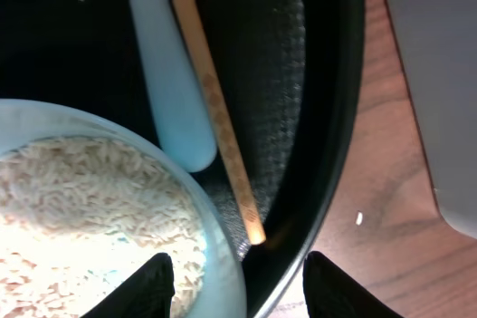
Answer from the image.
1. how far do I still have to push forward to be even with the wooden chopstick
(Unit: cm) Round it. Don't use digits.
Four centimetres.
